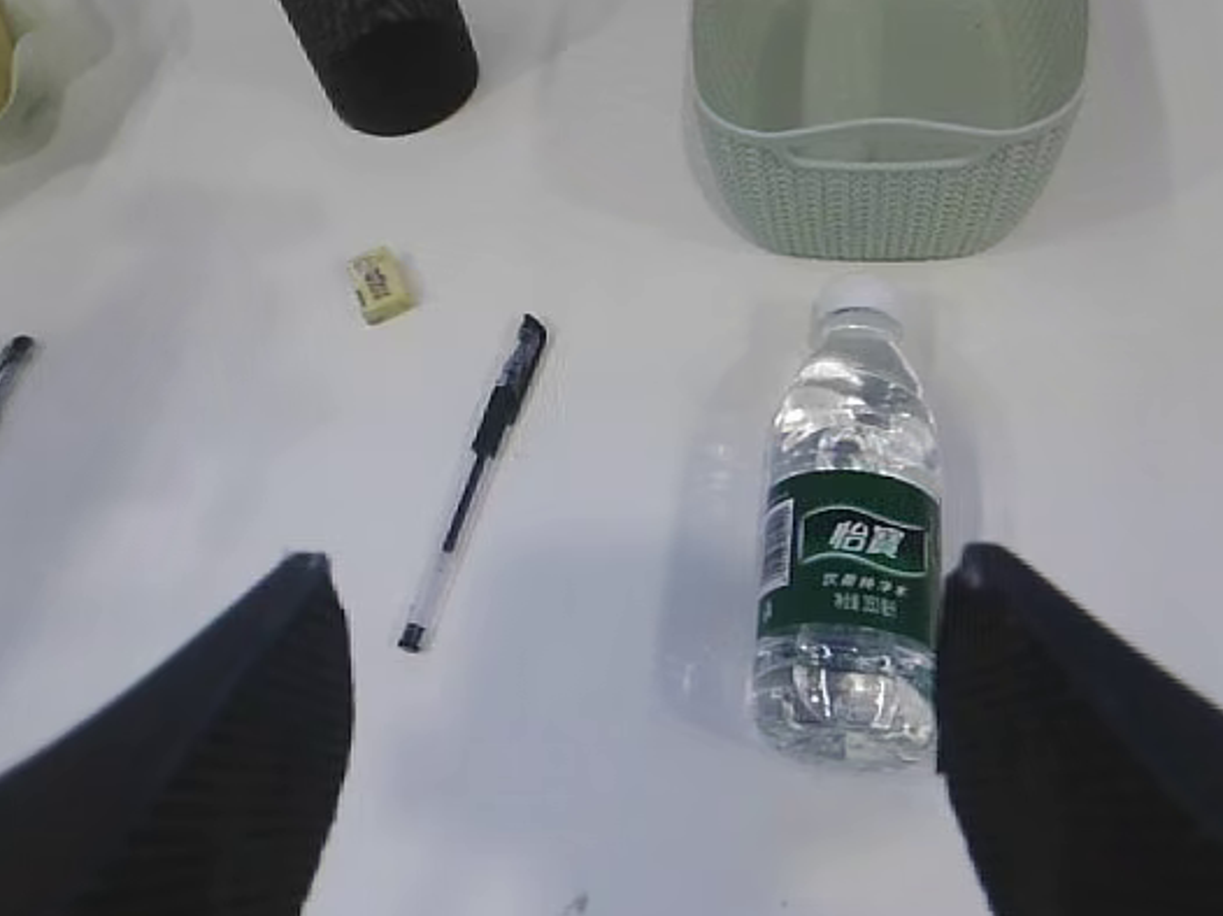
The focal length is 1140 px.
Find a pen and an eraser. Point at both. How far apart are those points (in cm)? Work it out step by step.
Pen: at (515, 380), depth ≈ 47.6 cm
Eraser: at (380, 287), depth ≈ 50.9 cm
Offset across the image ≈ 7.6 cm
Depth offset = 50.9 − 47.6 = 3.3 cm
Total distance = √(offset across the image² + depth offset²) = √(7.6² + 3.3²) = 8.3 cm
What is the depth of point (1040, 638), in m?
0.096
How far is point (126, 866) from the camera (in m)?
0.071
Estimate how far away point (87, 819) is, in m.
0.072
